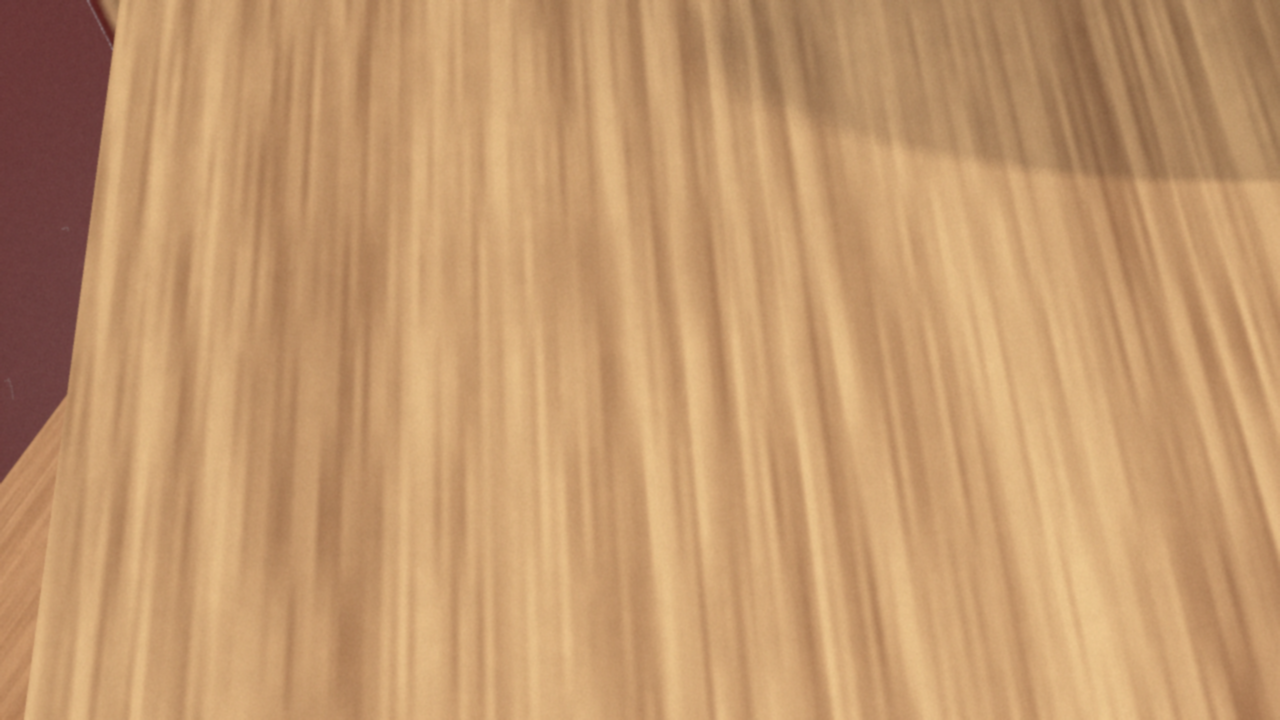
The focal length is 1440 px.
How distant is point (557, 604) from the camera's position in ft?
0.549

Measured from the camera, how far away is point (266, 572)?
169 mm

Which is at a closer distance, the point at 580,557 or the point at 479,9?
the point at 580,557

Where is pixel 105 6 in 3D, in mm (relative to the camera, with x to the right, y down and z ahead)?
(-126, -83, 339)

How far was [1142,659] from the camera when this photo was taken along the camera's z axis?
16.4 cm

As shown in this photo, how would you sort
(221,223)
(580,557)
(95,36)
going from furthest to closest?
(95,36) > (221,223) > (580,557)

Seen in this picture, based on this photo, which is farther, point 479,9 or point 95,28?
point 95,28

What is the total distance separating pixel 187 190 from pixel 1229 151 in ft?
0.466

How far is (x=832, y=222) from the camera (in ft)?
0.628

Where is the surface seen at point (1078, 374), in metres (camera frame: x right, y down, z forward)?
(0.055, 0.002, 0.181)

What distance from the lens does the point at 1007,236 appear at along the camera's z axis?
0.624 feet

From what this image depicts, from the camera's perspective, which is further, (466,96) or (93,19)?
(93,19)

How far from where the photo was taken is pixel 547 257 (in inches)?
7.45

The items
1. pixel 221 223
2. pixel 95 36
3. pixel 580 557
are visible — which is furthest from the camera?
pixel 95 36

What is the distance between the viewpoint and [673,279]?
18.8 centimetres

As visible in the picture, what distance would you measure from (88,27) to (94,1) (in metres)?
0.144

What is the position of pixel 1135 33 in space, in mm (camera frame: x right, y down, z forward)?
(71, -47, 206)

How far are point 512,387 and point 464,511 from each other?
17 mm

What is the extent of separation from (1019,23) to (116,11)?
226 millimetres

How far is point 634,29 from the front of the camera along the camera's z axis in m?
0.207

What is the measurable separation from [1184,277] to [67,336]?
0.330 m

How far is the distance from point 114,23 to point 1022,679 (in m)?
0.274

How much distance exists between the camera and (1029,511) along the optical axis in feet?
0.566
